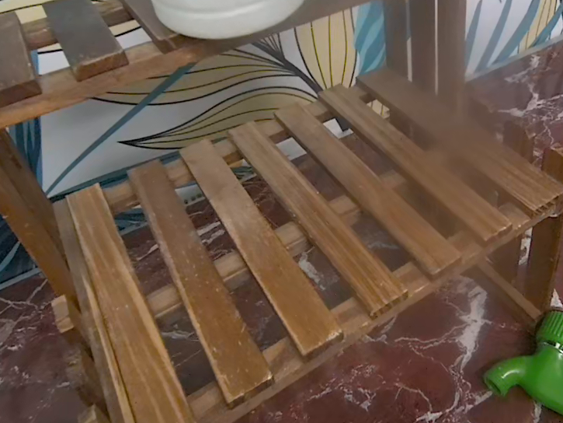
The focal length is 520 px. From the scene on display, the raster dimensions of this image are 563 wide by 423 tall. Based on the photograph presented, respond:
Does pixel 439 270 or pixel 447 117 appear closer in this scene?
pixel 439 270

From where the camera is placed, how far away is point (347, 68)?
2.162ft

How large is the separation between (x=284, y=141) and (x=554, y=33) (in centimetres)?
61.2

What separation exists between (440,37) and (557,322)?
22.5 cm

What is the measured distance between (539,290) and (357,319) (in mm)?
194

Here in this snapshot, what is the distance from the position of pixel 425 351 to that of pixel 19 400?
33.5 cm

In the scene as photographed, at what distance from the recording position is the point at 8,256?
1.973ft

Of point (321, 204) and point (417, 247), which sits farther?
point (321, 204)

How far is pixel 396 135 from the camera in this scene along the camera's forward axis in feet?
1.275

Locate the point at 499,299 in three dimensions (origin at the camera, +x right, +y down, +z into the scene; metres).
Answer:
(0.194, 0.073, 0.437)

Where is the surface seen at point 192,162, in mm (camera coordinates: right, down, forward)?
(-62, -36, 409)

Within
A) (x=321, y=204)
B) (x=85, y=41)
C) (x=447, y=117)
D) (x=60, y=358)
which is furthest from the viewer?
(x=60, y=358)

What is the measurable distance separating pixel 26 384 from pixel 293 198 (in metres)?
0.292

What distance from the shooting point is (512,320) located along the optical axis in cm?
42.7

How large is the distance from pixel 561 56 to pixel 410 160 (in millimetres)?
510

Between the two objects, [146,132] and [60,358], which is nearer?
[60,358]

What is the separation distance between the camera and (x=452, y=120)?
389 mm

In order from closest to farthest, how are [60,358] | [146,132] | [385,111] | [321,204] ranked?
1. [321,204]
2. [385,111]
3. [60,358]
4. [146,132]

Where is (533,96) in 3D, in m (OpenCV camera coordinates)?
(0.346, -0.147, 0.655)

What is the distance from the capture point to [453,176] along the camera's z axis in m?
0.345

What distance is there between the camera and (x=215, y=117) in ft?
2.025

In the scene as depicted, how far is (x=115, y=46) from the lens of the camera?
27.6cm

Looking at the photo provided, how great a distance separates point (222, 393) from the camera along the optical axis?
26.9 centimetres
